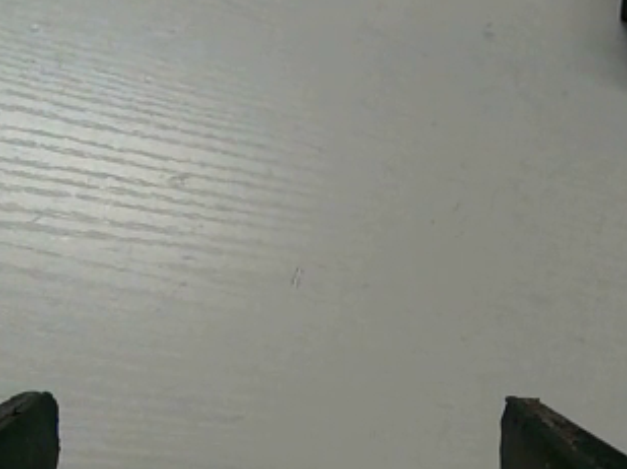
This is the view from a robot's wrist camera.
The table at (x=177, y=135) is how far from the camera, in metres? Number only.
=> 0.250
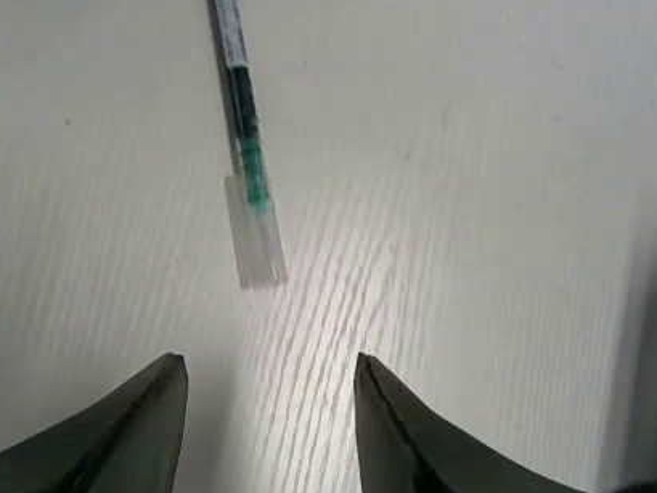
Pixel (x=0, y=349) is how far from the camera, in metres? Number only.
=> 0.206
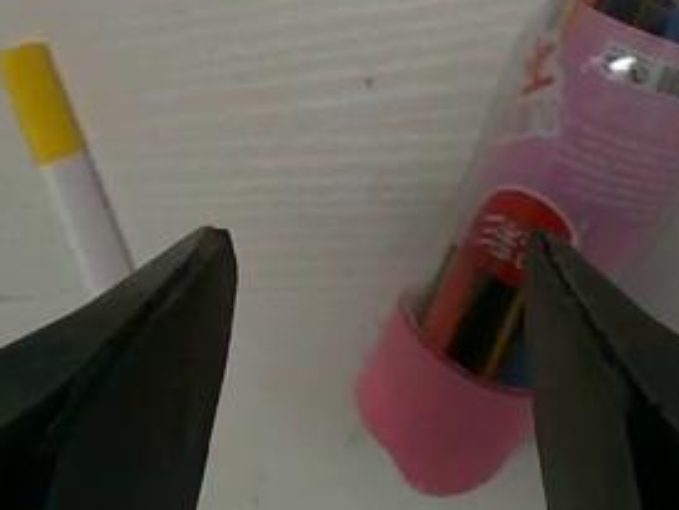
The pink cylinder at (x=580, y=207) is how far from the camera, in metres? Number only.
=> 0.197
